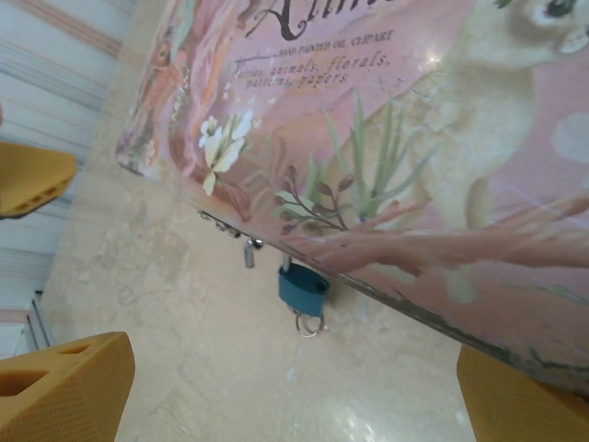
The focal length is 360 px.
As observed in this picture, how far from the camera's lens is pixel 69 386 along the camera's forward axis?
71mm

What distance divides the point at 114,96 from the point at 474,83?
2.059 feet

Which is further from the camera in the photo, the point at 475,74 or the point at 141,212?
the point at 141,212

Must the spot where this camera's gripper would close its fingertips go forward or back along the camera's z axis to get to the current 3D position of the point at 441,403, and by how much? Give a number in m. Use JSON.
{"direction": "forward", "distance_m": 0.044}

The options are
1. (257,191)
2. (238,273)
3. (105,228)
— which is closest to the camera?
(257,191)

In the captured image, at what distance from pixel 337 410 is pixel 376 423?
0.021 metres

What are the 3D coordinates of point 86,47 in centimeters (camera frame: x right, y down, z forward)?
(-37.0, -30.9, 64.8)

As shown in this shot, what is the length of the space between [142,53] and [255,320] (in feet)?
1.547

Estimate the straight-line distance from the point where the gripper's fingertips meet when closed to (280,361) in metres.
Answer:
0.117

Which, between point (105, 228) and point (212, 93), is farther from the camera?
point (105, 228)

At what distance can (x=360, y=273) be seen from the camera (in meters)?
0.085

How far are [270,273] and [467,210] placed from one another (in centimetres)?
16.9

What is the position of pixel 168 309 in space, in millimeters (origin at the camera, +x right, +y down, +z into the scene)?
(-103, 76, 302)

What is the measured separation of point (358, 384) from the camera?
16.4 centimetres

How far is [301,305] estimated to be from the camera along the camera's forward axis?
0.572 ft

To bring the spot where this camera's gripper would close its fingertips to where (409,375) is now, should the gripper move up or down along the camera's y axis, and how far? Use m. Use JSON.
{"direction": "down", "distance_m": 0.031}

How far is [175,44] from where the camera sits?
0.189 metres

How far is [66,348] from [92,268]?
1.430ft

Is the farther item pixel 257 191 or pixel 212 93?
pixel 212 93

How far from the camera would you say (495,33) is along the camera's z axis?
6.6 centimetres

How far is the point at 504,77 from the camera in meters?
0.063

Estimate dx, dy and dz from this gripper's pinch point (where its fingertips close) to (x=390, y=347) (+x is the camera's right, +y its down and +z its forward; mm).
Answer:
(42, 22, 64)

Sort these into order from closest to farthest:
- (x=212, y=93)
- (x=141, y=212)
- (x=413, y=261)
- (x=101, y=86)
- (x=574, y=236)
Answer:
(x=574, y=236), (x=413, y=261), (x=212, y=93), (x=141, y=212), (x=101, y=86)

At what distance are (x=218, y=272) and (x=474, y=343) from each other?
212 mm

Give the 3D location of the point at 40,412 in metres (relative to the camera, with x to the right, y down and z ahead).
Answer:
(-0.044, 0.034, 0.063)

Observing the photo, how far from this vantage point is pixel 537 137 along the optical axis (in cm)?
5.7

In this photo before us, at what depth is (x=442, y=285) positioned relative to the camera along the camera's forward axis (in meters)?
0.070
